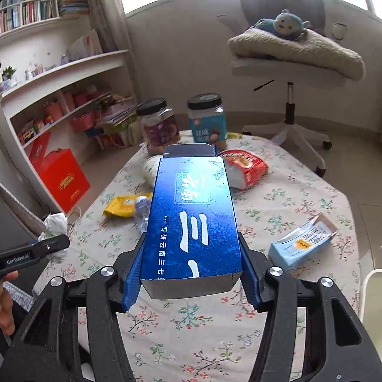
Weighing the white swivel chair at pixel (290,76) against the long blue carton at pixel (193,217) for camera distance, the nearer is the long blue carton.
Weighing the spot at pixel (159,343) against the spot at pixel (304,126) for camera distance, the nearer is the spot at pixel (159,343).
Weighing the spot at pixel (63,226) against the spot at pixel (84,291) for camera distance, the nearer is the spot at pixel (84,291).
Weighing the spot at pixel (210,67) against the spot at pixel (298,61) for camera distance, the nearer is the spot at pixel (298,61).
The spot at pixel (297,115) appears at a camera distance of 108.6 centimetres.
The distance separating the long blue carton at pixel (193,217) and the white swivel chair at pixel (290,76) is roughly 66.3 centimetres.
